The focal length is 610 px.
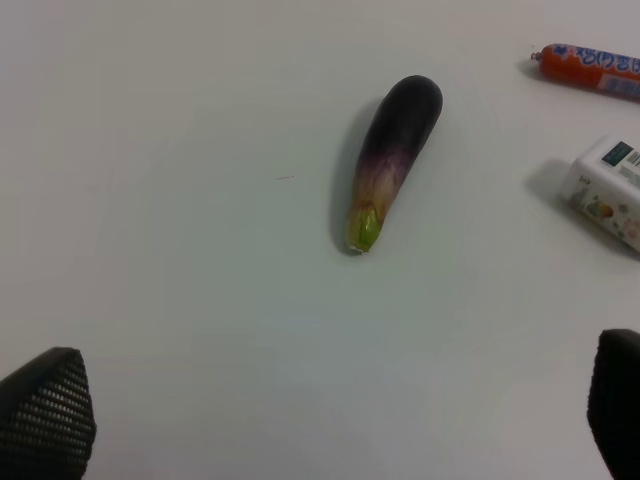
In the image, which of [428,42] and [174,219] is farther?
[428,42]

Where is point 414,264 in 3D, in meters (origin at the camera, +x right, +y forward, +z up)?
(0.062, 0.416, -0.016)

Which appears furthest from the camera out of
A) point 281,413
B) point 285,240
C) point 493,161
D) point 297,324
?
point 493,161

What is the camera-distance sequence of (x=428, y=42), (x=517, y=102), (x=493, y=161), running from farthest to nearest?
1. (x=428, y=42)
2. (x=517, y=102)
3. (x=493, y=161)

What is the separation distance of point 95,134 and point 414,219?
0.837 feet

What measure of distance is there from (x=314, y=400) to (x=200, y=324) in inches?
3.48

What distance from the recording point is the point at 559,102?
1.641 feet

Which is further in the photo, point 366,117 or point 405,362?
point 366,117

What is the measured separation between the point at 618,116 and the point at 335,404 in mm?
328

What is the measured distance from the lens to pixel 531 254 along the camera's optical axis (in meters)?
0.421

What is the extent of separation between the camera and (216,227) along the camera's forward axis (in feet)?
1.416

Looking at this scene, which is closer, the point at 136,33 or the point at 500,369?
the point at 500,369

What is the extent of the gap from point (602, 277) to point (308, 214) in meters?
0.204

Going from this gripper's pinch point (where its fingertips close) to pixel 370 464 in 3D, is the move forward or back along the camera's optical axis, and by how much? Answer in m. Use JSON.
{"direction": "forward", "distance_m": 0.225}

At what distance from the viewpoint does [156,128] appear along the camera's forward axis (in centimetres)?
48.2

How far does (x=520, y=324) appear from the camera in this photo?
392 mm

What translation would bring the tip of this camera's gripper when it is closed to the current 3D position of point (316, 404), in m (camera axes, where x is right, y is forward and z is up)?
(-0.008, 0.243, -0.069)

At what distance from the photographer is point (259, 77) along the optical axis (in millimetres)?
515

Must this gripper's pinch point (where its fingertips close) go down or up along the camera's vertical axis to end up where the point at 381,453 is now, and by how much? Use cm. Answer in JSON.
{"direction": "down", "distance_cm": 9.2}

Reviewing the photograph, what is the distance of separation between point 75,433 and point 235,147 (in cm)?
37.6

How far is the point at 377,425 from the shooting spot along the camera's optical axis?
35.7 centimetres

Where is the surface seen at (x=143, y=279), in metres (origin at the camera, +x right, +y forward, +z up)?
(-0.120, 0.408, -0.025)

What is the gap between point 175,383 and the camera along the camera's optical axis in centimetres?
37.0

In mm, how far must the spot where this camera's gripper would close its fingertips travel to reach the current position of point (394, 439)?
251

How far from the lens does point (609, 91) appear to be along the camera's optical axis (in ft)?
1.641

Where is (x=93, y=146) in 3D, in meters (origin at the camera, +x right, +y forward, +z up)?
(-0.176, 0.471, 0.073)

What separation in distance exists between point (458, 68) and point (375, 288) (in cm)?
22.8
